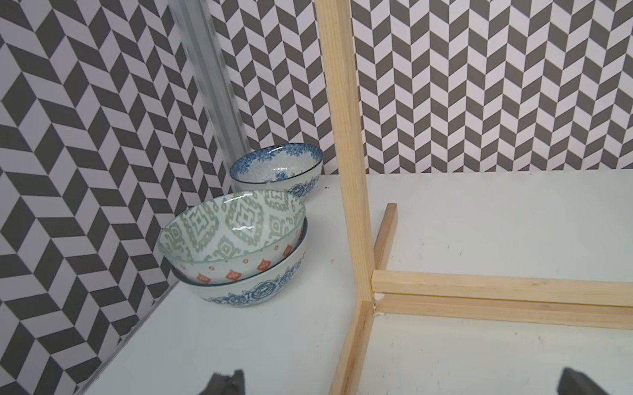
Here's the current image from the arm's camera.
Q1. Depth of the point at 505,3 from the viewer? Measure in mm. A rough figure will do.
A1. 367

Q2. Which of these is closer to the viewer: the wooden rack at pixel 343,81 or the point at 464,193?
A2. wooden rack at pixel 343,81

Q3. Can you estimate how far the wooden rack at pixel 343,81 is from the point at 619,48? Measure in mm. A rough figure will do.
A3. 401

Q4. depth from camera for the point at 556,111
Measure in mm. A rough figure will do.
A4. 400

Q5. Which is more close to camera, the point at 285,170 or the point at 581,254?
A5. point at 581,254

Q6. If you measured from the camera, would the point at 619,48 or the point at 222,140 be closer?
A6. point at 619,48

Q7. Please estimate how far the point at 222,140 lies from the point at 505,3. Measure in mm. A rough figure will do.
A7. 439

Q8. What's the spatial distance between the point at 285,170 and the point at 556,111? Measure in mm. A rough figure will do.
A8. 400

